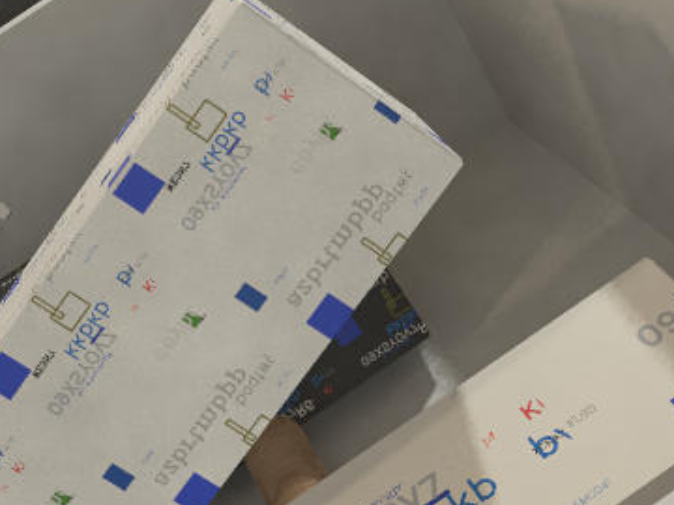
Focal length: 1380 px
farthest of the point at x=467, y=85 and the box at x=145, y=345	The point at x=467, y=85
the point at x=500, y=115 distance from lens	64 cm
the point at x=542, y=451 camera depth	38 cm
